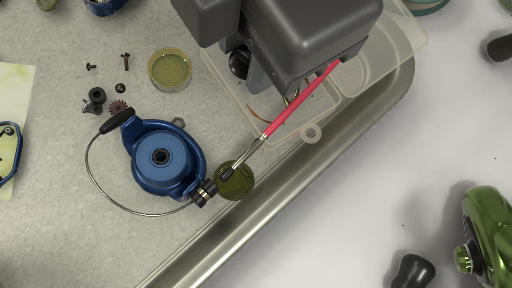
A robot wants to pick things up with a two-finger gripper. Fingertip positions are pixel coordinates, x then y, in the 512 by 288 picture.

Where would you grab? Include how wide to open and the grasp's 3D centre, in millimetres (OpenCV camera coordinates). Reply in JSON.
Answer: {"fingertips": [[168, 104], [169, 41]], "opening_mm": 48, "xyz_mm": [-62, -50, 333]}

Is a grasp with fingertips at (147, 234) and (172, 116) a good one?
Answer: Yes

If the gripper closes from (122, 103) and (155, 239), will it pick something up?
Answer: Yes

